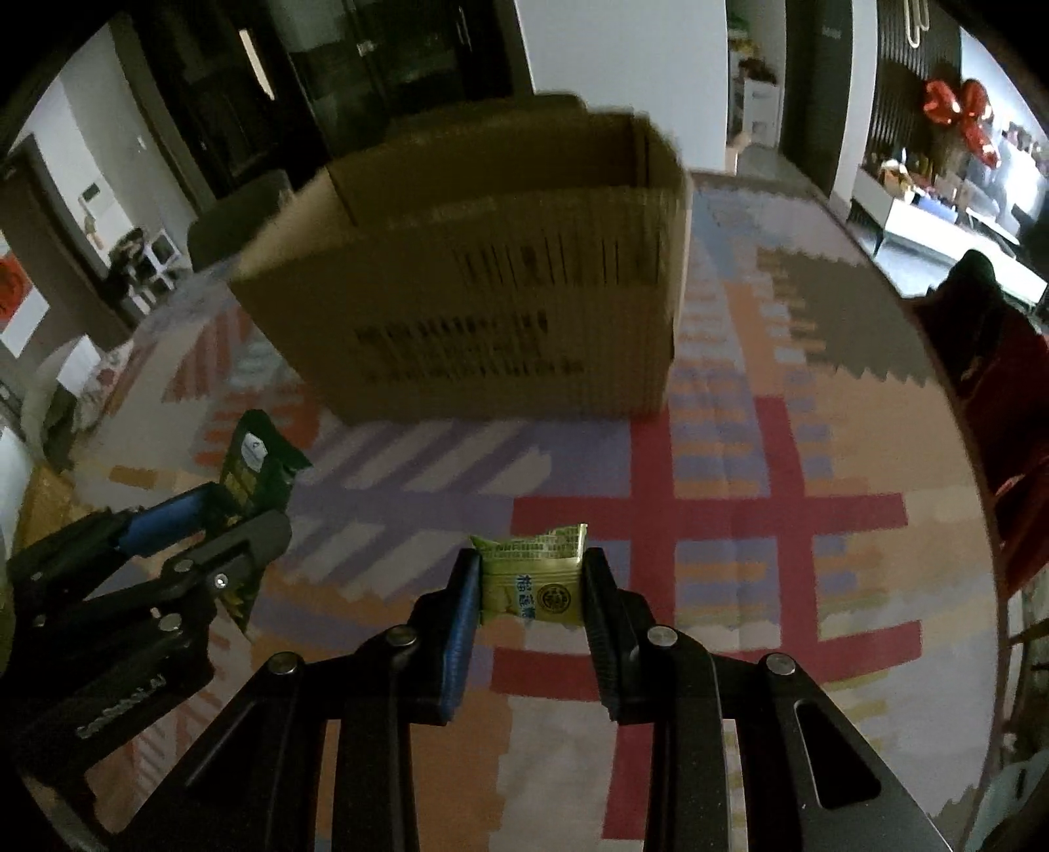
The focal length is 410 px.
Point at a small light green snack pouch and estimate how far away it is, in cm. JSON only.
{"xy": [533, 577], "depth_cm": 11.1}
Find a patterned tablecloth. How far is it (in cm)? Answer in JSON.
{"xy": [754, 525], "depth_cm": 20.3}
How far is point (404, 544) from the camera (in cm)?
23.3
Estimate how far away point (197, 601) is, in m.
0.080
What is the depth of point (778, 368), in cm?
25.1
